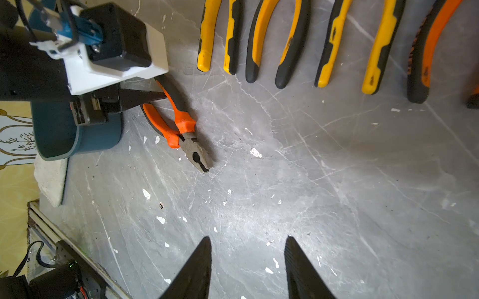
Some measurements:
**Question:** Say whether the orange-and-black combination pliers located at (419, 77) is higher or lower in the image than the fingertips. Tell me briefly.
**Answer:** The orange-and-black combination pliers located at (419, 77) is higher in the image.

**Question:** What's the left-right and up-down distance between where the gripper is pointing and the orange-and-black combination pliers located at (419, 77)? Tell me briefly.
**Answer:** Roughly 5.1 inches right and 3.1 inches up.

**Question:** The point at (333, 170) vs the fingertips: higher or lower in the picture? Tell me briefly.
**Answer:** The point at (333, 170) is higher in the picture.

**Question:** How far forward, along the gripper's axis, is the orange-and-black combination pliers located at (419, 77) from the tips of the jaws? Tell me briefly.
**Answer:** That'd be 2.8 inches.

